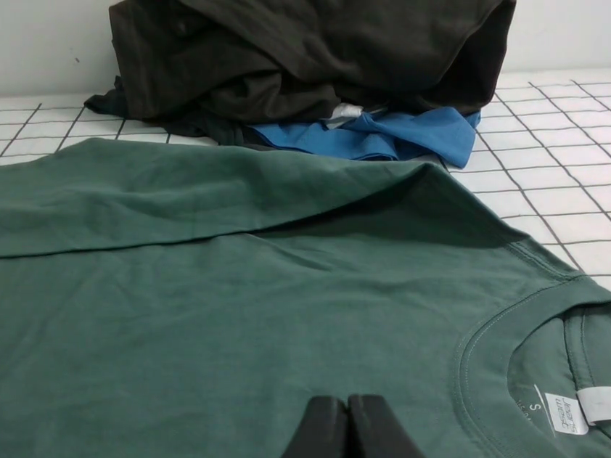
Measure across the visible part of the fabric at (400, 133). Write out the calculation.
Physical size ≈ 18.2 cm
Edges: (267, 124), (474, 138)
Apparent size = sqrt((474 - 267)^2 + (138 - 124)^2) = 207 px
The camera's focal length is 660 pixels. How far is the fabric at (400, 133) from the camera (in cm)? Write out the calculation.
Depth = focal length * physical size / apparent size = 660 * 18.2 / 207 = 58.0 cm
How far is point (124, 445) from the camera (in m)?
0.310
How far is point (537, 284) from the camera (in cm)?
40.5
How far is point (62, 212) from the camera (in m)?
0.471
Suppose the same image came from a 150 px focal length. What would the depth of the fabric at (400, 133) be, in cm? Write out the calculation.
Depth = focal length * physical size / apparent size = 150 * 18.2 / 207 = 13.2 cm
